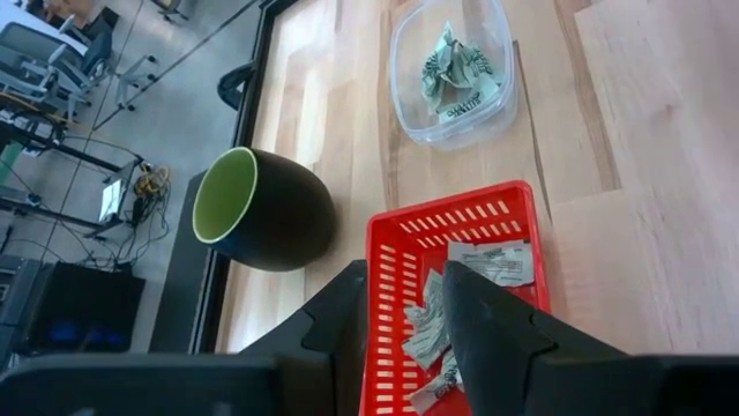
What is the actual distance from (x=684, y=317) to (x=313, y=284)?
0.273m

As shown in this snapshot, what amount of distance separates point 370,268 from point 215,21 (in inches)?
144.77

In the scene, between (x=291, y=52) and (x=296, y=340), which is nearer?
(x=296, y=340)

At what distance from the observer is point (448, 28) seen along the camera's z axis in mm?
317

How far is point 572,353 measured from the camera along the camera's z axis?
58 millimetres

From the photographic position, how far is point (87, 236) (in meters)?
2.907

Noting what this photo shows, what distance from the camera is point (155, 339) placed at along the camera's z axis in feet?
6.688

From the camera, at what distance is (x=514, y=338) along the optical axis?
0.209 ft

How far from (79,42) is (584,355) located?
16.016 feet

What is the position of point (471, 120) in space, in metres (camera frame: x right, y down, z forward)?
(0.070, -0.065, 0.266)

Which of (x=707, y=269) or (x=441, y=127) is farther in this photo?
(x=441, y=127)

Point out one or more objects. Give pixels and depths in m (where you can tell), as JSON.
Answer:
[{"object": "clear plastic container", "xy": [454, 69]}, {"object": "red basket", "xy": [463, 231], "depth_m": 0.260}, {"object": "dark green cup", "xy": [260, 208], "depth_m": 0.285}]

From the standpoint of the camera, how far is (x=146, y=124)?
10.935ft

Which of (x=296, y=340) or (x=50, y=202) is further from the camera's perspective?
(x=50, y=202)

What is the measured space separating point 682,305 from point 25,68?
5.054 meters

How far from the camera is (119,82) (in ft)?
12.527

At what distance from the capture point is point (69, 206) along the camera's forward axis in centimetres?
335.3

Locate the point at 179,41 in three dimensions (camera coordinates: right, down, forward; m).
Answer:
(-1.874, -1.656, 3.598)
